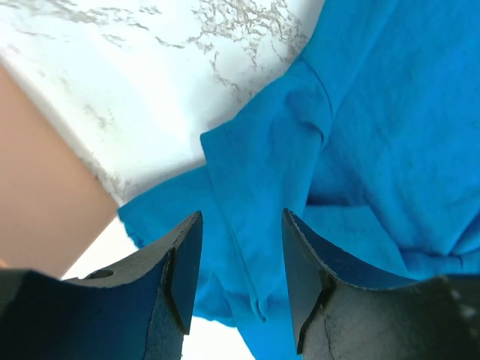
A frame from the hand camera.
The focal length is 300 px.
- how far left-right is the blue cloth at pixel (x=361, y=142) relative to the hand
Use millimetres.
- Right by 72 mm.
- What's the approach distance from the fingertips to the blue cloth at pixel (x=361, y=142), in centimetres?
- 5.0 cm.
